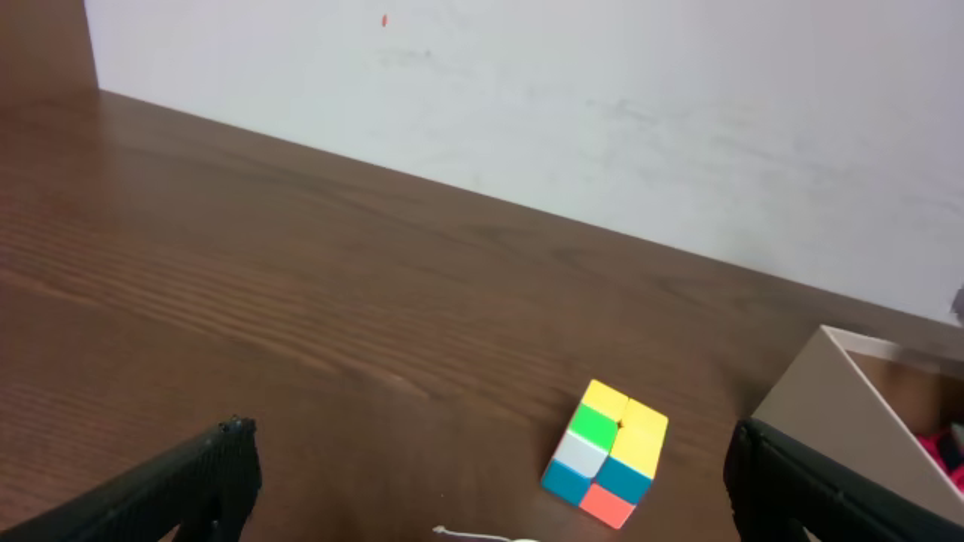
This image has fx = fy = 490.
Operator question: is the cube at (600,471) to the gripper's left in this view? Nope
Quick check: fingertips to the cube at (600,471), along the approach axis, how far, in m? 0.116 m
